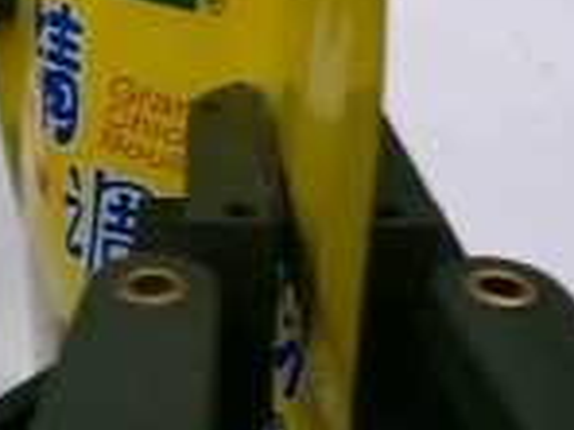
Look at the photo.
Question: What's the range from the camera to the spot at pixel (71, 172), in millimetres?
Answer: Roughly 155 mm from the viewpoint.

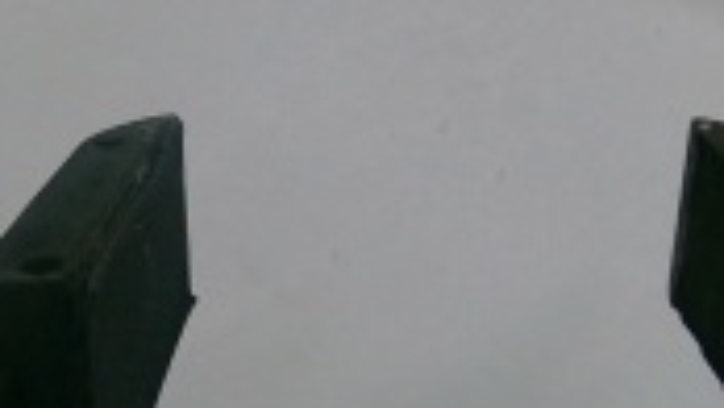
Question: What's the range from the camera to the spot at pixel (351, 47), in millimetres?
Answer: Roughly 269 mm from the viewpoint.

